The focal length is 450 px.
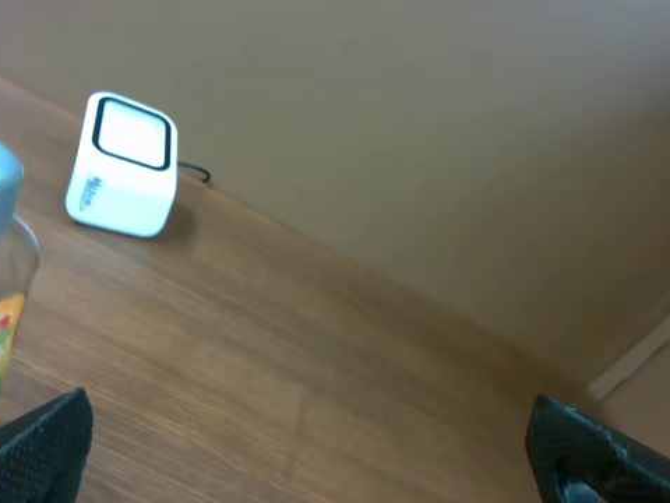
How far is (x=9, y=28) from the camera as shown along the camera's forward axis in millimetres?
522

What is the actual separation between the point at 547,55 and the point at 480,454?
1.464 feet

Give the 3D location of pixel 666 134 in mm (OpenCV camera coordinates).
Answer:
(410, -144, 579)

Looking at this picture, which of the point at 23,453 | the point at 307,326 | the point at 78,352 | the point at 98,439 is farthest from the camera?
the point at 307,326

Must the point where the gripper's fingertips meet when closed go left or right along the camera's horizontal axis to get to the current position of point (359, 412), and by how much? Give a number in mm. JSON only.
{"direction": "right", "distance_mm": 26}

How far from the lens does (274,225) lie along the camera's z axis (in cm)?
60.4

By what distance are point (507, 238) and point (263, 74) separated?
0.389 m

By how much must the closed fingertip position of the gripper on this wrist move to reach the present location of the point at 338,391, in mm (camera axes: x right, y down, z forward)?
(8, 88, 301)

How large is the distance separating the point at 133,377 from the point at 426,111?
0.444 meters

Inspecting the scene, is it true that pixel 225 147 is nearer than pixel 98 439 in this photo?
No

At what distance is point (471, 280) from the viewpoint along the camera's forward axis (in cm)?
66.3

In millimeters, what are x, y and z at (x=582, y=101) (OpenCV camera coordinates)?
(299, -181, 560)

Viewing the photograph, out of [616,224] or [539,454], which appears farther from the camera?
[616,224]

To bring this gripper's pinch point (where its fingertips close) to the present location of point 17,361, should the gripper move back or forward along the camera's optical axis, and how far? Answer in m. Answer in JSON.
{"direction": "forward", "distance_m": 0.165}

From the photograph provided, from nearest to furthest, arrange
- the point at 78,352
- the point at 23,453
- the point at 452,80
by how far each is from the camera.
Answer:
1. the point at 23,453
2. the point at 78,352
3. the point at 452,80

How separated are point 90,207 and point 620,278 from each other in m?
0.685

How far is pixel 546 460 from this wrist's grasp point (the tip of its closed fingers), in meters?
0.047

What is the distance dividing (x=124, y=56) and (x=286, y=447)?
0.487 metres

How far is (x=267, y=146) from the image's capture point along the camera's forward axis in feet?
1.898

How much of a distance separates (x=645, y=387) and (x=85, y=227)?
30.14 inches

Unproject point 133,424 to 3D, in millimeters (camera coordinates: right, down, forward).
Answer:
(-123, 106, 269)

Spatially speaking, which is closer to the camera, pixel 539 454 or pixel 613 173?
pixel 539 454

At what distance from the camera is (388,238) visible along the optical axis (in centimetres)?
63.4

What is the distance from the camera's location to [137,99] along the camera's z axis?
1.824ft

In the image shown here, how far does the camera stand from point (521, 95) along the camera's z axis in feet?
1.824

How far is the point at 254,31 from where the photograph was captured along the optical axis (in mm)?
520

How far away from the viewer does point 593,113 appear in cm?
56.7
